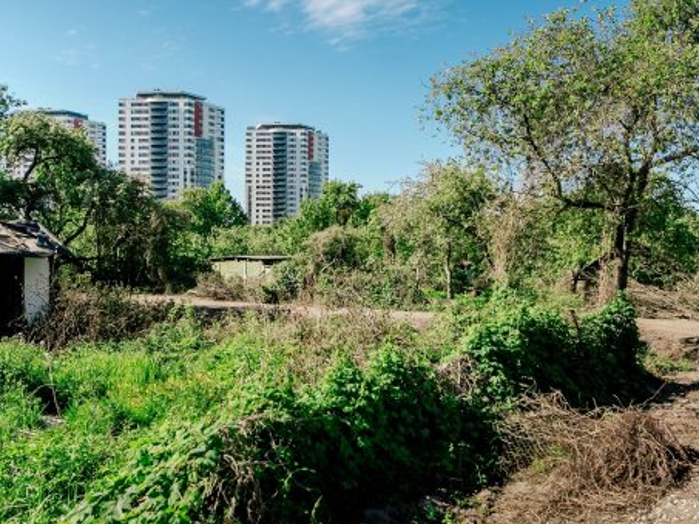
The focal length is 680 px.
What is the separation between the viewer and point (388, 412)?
6.58 metres

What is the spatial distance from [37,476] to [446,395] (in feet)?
13.7

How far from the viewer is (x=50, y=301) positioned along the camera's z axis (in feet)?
62.1

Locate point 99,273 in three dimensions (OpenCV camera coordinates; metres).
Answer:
(-11.59, 0.54, 31.76)

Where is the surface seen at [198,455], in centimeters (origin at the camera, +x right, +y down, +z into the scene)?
(-95, 123, 430)

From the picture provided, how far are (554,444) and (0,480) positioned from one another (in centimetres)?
547

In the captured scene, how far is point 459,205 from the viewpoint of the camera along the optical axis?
2519 centimetres

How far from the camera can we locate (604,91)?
14.7 metres

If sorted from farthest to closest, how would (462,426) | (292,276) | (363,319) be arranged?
(292,276) > (363,319) > (462,426)

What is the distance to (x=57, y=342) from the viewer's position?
14.3 meters

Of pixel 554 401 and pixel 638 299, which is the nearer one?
pixel 554 401

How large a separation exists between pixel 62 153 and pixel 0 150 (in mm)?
2468

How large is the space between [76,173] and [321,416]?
27733 millimetres

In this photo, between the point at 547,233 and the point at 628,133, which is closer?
the point at 628,133

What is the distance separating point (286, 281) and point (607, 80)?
59.4ft

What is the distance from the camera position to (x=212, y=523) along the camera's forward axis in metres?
4.04

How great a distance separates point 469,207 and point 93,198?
1707 cm

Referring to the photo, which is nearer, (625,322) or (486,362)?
(486,362)

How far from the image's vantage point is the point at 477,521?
5859 mm

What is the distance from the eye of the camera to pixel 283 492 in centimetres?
463

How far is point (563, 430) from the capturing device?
741cm

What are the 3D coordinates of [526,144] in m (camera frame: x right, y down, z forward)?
(3.95, -2.62, 15.01)

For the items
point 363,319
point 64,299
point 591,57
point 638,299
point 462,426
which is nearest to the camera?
point 462,426
